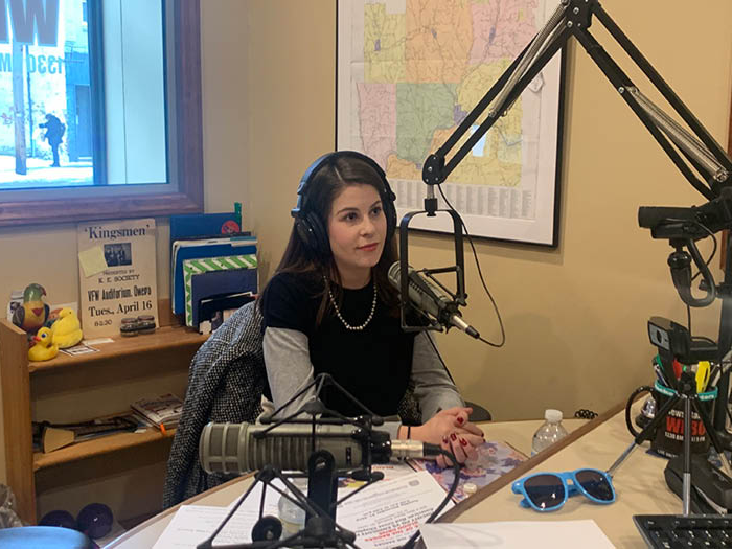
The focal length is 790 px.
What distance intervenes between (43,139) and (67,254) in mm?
409

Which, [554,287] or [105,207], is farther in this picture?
[105,207]

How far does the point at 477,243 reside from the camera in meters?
2.33

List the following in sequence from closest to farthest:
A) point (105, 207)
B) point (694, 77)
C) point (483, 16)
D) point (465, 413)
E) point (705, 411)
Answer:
point (705, 411) → point (465, 413) → point (694, 77) → point (483, 16) → point (105, 207)

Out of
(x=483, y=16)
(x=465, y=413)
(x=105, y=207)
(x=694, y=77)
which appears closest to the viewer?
(x=465, y=413)

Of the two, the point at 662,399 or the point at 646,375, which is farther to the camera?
the point at 646,375

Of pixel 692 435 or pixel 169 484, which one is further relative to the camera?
pixel 169 484

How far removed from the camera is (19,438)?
7.81 ft

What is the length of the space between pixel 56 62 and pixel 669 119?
216cm

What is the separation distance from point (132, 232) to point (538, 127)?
1432 mm

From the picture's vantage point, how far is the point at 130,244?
2.72 m

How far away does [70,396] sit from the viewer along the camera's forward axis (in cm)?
265

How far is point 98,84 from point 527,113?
5.10 feet

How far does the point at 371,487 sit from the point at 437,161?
1.87 feet

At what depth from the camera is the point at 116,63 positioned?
2.81 meters

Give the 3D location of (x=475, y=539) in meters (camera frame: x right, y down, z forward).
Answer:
(0.14, 0.35, 1.04)

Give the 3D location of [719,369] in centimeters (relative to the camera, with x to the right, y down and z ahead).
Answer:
(60, 16, 134)

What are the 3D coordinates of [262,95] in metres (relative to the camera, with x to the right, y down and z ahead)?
(-0.39, -0.68, 2.98)

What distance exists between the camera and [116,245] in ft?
8.86

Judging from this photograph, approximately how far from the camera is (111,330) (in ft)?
8.81

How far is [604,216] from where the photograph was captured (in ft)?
6.72

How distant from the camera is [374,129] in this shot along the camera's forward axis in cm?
254

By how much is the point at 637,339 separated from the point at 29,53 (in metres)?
2.09
